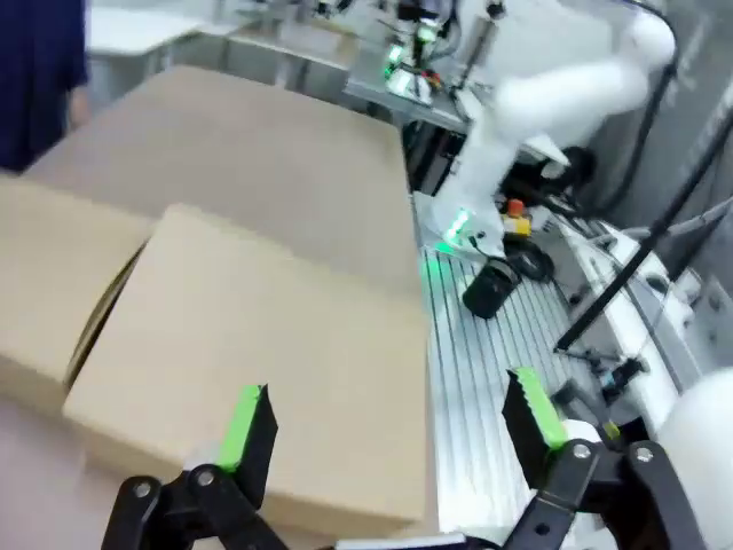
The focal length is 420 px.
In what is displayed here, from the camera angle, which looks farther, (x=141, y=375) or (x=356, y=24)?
(x=356, y=24)

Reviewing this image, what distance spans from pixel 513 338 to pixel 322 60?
1487mm

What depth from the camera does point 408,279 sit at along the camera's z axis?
1.846 ft

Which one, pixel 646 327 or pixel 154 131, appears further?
pixel 646 327

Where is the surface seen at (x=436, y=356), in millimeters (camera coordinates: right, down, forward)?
(117, 127, 681)

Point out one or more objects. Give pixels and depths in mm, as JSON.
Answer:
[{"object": "box", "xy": [251, 344], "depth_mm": 280}]

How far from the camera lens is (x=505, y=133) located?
76.8cm

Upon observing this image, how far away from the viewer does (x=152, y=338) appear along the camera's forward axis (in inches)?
9.93

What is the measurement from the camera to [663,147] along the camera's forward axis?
2110 mm

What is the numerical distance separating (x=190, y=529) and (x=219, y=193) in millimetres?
519

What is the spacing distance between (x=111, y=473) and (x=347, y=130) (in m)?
0.79

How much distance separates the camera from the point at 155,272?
28.0 centimetres

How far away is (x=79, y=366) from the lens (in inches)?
9.14

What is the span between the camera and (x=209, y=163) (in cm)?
58.7

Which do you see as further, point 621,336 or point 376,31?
point 376,31

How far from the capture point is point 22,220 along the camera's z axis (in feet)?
0.87

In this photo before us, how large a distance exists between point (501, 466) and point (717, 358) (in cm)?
65.6

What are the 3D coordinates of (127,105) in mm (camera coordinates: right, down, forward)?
(-445, -326, 637)
